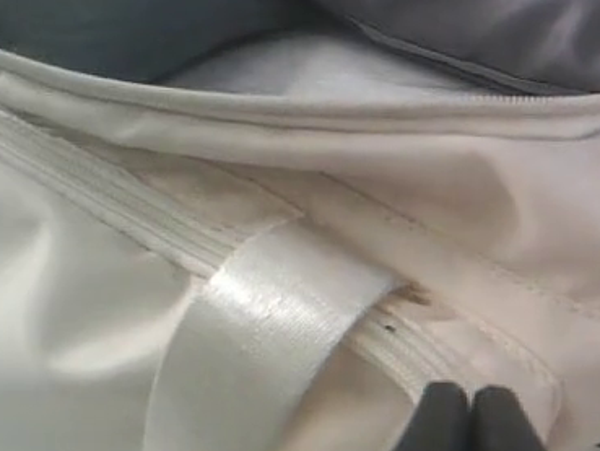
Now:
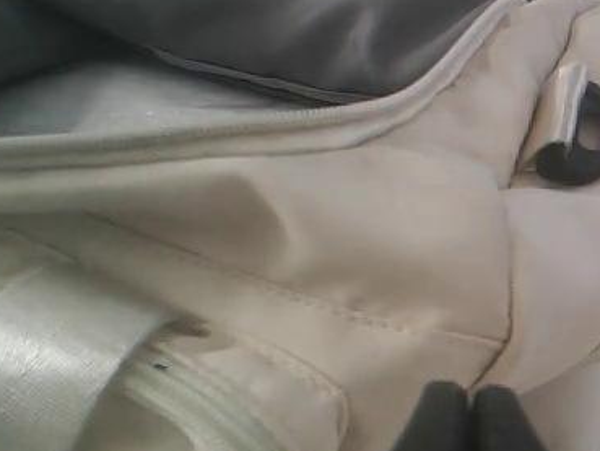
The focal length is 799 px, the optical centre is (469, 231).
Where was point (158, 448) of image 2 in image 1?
[377, 404]
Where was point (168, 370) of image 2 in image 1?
[397, 333]
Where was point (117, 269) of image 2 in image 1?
[347, 230]
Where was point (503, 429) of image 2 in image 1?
on the gripper
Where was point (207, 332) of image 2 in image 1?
[428, 301]
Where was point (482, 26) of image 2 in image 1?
out of view
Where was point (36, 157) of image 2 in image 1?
[292, 116]
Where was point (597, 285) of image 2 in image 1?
out of view
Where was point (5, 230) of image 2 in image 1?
[250, 181]
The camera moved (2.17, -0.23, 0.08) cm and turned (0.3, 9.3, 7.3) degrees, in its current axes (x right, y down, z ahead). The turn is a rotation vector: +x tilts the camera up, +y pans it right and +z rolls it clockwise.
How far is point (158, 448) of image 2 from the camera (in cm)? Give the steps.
In image 1: (377, 404)
Lens distortion: small
Without the rotation = (377, 404) rotated by (-0.3, -9.3, -7.3) degrees = (266, 433)
Disparity in x = 266 − 158 = 108 px
Pixels from centre = 266 − 469 = -203 px
Depth = (focal length × move right − pixels from centre × move ahead) / disparity = (799 × 2.17 − (-203) × 0.08) / 108 = (1733.83 − (-16.24)) / 108 = 1750.07 / 108 = 16.2 cm
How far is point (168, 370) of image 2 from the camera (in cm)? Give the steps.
In image 1: (397, 333)
Lens distortion: small
Without the rotation = (397, 333) rotated by (-0.3, -9.3, -7.3) degrees = (278, 357)
Disparity in x = 278 − 168 = 110 px
Pixels from centre = 278 − 469 = -191 px
Depth = (focal length × move right − pixels from centre × move ahead) / disparity = (799 × 2.17 − (-191) × 0.08) / 110 = (1733.83 − (-15.28)) / 110 = 1749.11 / 110 = 15.9 cm
